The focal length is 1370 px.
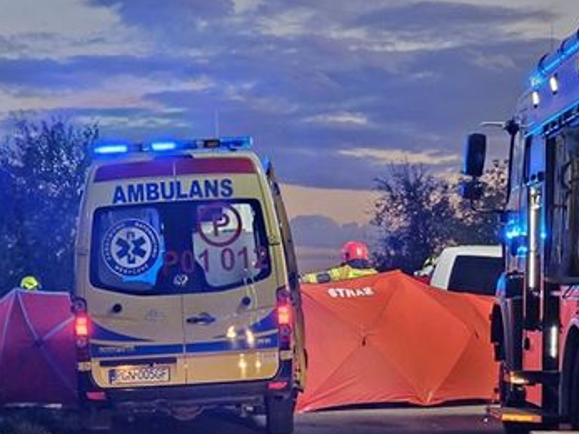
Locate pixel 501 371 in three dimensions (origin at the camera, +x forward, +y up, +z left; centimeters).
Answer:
(1435, -161, -221)

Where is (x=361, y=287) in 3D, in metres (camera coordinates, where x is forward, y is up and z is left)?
(18.76, -0.97, -0.98)

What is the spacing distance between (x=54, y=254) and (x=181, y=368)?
1922cm

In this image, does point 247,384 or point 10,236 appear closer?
point 247,384

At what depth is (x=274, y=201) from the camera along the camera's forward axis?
47.4ft

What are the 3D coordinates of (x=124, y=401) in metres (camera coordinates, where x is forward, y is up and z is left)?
(14.12, -1.92, 1.72)

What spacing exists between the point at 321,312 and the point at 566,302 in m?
7.14

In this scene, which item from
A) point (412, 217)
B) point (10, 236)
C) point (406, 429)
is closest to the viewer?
point (406, 429)

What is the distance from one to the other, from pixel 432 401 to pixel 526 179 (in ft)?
18.6

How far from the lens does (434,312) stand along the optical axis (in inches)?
734

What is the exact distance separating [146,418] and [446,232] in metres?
24.4

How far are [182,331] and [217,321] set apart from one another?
0.38 m

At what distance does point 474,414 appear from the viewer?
1755 centimetres

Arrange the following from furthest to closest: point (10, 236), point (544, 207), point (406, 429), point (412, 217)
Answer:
point (412, 217), point (10, 236), point (406, 429), point (544, 207)

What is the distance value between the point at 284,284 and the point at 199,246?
0.97 m

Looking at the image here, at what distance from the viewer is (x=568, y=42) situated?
37.9 ft

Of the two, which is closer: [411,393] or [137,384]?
[137,384]

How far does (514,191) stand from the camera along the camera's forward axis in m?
14.0

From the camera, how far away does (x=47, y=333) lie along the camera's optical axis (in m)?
17.6

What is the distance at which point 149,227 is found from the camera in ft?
46.3

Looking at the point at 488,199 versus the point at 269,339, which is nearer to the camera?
the point at 269,339

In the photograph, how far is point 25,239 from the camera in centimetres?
3285

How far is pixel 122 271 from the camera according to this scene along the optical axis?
14.1 m
